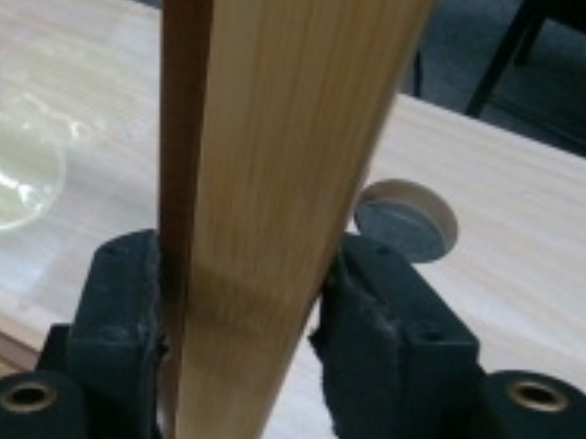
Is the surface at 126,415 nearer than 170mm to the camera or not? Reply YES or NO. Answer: YES.
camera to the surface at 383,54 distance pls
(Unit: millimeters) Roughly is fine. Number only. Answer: 63
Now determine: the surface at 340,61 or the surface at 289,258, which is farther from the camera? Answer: surface at 289,258
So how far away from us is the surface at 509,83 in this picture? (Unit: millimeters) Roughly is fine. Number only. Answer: 1433
